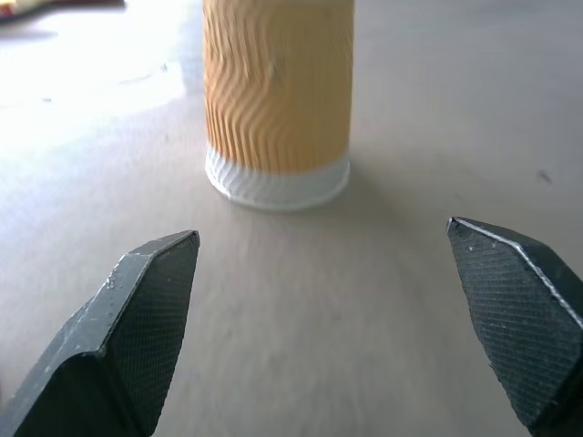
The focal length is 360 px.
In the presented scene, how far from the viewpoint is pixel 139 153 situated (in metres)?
0.20

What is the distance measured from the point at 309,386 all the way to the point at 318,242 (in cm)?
6.1

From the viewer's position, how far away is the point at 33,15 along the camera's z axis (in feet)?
1.27

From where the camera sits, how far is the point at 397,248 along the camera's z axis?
152mm

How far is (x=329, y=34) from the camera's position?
134mm

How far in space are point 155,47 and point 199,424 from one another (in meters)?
0.34

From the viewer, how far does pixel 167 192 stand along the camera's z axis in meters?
0.18

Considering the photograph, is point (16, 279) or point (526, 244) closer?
point (526, 244)

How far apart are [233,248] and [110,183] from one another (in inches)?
3.17

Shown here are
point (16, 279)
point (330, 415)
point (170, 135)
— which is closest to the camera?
point (330, 415)

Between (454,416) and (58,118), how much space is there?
26.7 centimetres

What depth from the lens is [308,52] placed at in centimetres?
13.3

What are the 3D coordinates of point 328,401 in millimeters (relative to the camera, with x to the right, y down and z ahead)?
(11, 54, 105)

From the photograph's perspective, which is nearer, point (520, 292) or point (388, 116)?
point (520, 292)

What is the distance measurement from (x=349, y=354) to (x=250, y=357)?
1.26 inches

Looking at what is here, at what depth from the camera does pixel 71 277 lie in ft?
0.45

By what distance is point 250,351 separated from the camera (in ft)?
0.38

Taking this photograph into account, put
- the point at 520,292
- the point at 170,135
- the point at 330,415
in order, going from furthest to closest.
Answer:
the point at 170,135, the point at 330,415, the point at 520,292

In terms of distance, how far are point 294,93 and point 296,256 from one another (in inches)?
2.56

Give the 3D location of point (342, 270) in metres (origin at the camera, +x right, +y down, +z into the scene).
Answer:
(0.020, 0.021, 0.142)

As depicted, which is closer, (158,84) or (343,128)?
(343,128)

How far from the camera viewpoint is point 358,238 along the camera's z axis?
0.511ft

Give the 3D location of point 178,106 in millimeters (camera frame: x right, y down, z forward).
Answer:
(-78, -78, 247)
